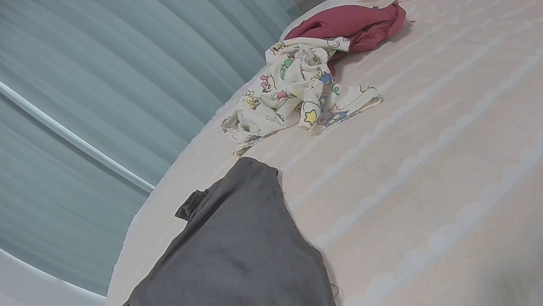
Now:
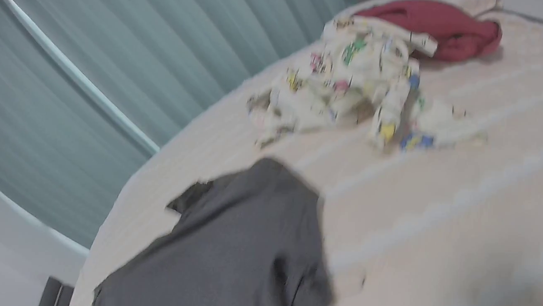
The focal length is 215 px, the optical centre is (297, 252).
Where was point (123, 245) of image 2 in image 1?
[142, 265]
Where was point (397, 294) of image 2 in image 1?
[328, 206]
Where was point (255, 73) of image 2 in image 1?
[225, 100]
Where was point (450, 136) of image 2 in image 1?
[357, 106]
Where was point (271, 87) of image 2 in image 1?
[237, 109]
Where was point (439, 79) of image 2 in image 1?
[358, 67]
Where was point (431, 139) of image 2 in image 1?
[345, 112]
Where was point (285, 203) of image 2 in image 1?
[257, 183]
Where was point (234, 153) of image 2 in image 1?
[220, 166]
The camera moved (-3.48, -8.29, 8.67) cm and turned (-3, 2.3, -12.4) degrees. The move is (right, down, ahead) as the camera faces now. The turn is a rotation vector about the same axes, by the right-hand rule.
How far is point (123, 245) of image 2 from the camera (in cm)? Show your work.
Same point in image 1: (142, 265)
Lens distortion: too large to triangulate
Depth by eye ≈ 51.2 cm
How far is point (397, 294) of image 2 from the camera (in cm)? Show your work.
Same point in image 1: (328, 206)
Lens distortion: too large to triangulate
Depth by eye ≈ 14.2 cm
